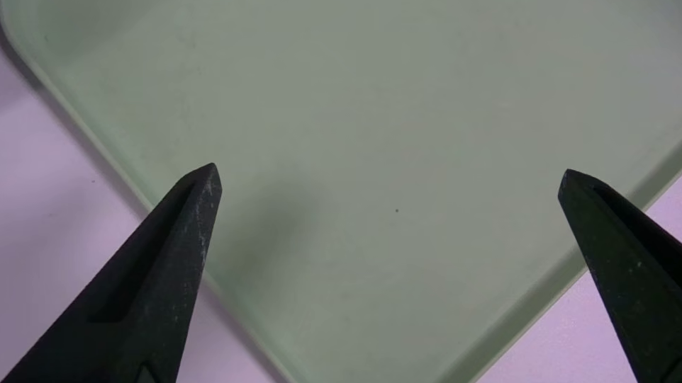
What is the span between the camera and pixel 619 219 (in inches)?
3.80

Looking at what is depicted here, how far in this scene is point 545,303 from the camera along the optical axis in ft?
0.768

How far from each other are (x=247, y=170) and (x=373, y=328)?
96mm

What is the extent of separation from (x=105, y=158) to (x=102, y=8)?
0.067 meters

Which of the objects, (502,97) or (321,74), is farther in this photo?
(502,97)

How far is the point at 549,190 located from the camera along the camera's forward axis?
0.804 ft

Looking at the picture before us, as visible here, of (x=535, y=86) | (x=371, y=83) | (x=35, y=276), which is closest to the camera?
(x=35, y=276)

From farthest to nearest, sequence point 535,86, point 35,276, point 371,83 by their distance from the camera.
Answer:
1. point 535,86
2. point 371,83
3. point 35,276

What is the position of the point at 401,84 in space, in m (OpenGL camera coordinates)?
(0.031, 0.054, -0.232)

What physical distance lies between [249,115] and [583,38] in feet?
0.635

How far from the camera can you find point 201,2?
214mm

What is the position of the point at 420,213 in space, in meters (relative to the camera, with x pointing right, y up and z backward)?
(0.040, -0.011, -0.228)

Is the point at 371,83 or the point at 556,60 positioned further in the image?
the point at 556,60

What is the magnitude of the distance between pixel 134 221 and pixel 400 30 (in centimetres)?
15.7

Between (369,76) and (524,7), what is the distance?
0.100m

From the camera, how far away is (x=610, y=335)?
0.816 feet

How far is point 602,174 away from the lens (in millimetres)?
253

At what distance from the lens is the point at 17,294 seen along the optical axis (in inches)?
7.47

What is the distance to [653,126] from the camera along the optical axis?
0.263 metres

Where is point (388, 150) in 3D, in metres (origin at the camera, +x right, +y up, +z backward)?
(0.024, 0.020, -0.228)

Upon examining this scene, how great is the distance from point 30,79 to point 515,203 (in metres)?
0.235

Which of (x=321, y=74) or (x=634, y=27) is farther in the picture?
(x=634, y=27)

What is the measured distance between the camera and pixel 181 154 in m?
0.207
